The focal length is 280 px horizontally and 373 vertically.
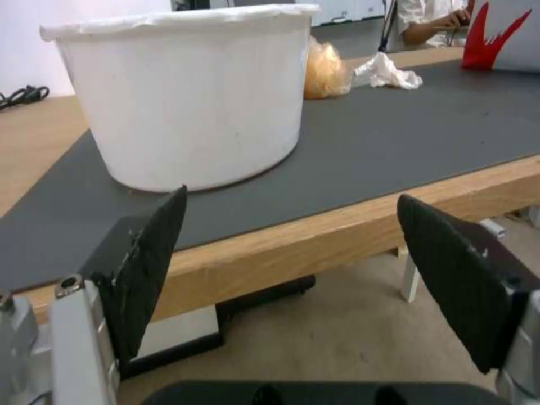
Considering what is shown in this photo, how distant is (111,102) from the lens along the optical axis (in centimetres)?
18.0

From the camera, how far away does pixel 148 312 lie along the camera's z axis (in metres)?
0.095

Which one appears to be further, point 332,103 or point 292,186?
point 332,103

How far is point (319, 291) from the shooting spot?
123.8cm

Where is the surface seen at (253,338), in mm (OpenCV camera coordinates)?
(-63, 404, 1087)

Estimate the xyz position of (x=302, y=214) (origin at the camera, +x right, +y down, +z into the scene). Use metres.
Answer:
(0.024, 0.006, 0.192)

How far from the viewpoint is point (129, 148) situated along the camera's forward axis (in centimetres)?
19.8

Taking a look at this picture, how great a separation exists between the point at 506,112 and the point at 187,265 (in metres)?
0.374

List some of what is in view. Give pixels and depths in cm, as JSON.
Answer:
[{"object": "bowl", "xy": [185, 95], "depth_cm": 17.7}]

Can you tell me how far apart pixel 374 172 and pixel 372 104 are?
0.184 meters

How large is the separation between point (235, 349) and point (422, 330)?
73.2 centimetres

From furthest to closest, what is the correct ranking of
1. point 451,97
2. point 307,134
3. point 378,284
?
point 378,284 > point 451,97 > point 307,134

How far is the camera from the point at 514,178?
0.214m

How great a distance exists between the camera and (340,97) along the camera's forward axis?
42.0 centimetres

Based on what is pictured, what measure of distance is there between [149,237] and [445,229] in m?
0.103

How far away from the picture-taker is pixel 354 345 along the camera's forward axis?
1.040 metres

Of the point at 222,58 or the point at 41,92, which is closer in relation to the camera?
the point at 222,58

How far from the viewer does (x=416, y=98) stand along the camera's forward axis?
0.390 meters
